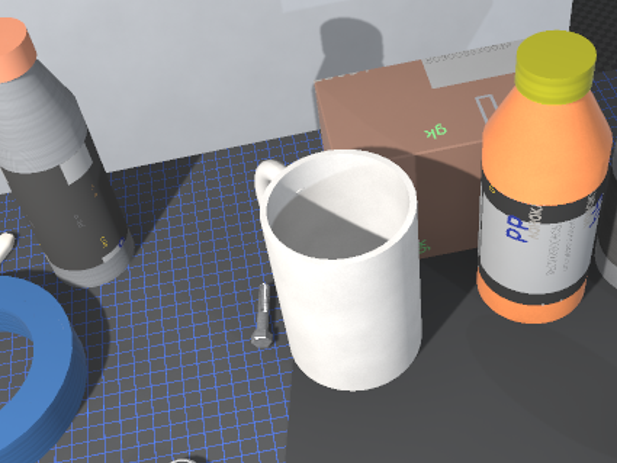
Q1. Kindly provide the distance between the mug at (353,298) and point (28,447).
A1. ~17.1 centimetres.

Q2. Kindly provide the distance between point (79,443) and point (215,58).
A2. ~51.0 centimetres.

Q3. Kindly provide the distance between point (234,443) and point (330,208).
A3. ~11.9 centimetres.

